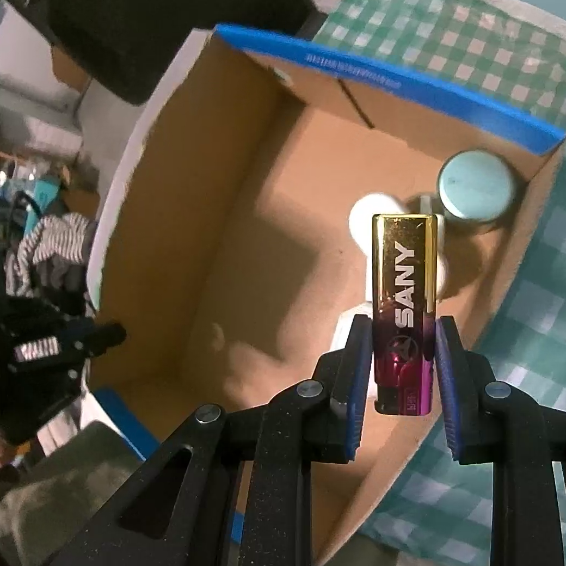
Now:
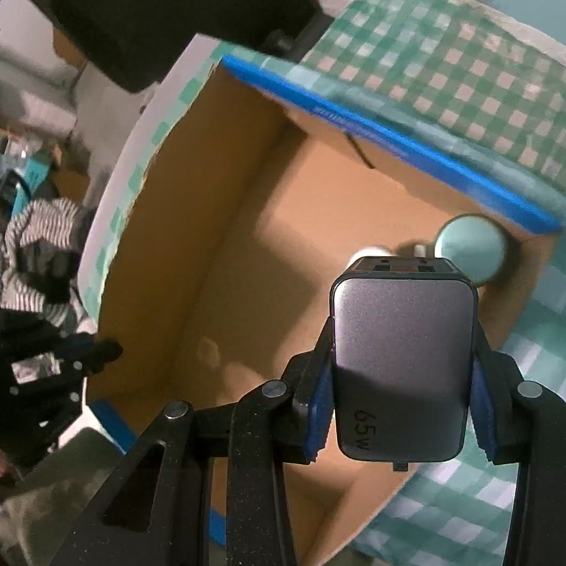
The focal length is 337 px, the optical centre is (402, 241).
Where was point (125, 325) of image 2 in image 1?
[129, 307]
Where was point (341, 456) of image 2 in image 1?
hidden
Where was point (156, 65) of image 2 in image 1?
[155, 72]
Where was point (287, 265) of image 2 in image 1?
[292, 234]
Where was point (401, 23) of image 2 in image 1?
[396, 11]
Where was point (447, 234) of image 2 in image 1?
[448, 170]
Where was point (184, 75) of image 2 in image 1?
[183, 68]
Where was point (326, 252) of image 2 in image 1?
[328, 221]
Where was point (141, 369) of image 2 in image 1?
[147, 356]
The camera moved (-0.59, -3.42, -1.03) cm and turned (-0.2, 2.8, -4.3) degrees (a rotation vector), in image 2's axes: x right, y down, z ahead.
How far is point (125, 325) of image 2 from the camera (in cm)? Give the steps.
In image 1: (129, 307)
Lens distortion: too large to triangulate
Depth by eye: about 19.5 cm
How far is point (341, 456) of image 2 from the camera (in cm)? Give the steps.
In image 1: hidden, so can't triangulate
Depth by eye: about 25.0 cm
